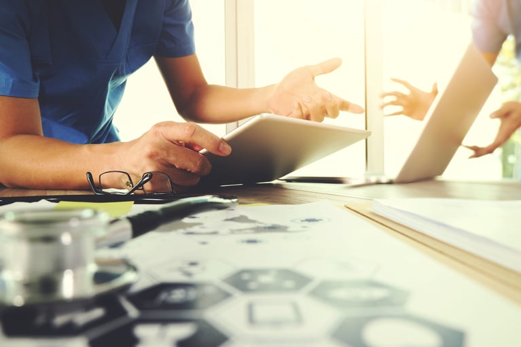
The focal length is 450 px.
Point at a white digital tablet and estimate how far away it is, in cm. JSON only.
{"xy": [276, 149], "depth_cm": 59.5}
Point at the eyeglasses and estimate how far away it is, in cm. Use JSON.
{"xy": [128, 185], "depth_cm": 61.1}
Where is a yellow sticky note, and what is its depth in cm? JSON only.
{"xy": [102, 206], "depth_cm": 39.5}
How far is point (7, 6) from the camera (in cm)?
64.3
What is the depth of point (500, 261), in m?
0.24
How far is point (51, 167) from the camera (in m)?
0.62
